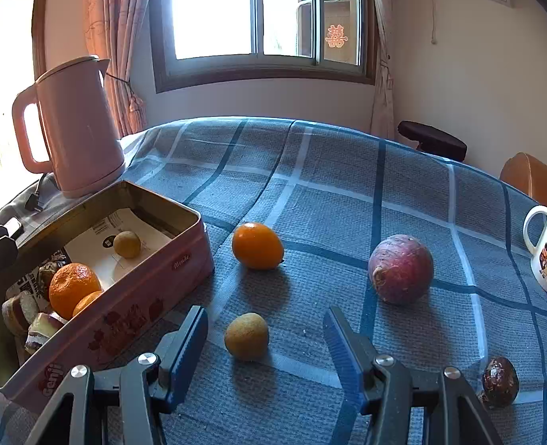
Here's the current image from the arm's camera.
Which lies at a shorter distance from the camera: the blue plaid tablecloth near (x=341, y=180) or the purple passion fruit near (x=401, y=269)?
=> The purple passion fruit.
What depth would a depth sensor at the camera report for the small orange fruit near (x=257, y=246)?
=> 18 centimetres.
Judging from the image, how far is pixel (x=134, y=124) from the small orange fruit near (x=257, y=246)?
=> 98 centimetres.
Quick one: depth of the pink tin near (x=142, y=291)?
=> 13 centimetres.
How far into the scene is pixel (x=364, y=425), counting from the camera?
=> 9 centimetres.
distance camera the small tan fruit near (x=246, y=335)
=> 13 centimetres.
